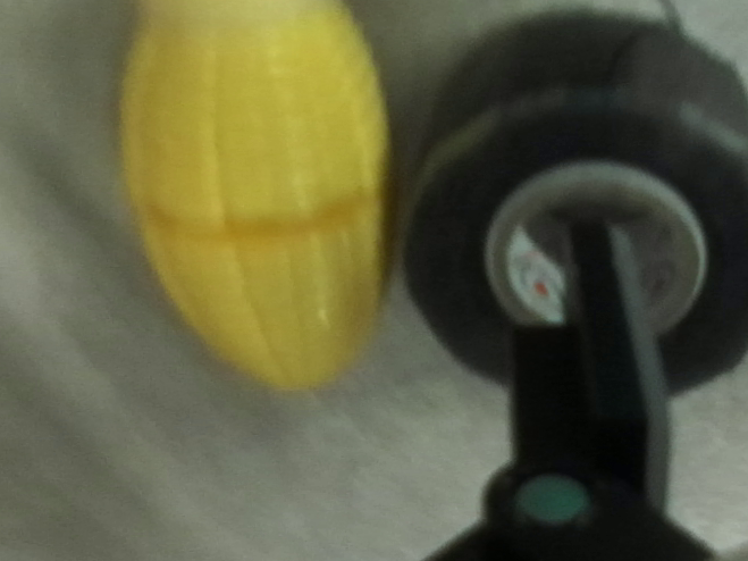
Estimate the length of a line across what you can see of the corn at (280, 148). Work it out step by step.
True size ≈ 3.7 cm
Edge pixels: (119, 148), (388, 148)
Apparent size = 388 - 119 = 269 px
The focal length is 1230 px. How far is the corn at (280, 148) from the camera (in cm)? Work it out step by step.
Distance = focal length * true size / apparent size = 1230 * 3.7 / 269 = 16.9 cm
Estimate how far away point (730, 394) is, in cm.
22.4
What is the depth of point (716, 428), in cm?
22.9
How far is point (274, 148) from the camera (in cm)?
16.4
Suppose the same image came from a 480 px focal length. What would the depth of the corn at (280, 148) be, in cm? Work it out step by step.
Distance = focal length * true size / apparent size = 480 * 3.7 / 269 = 6.6 cm
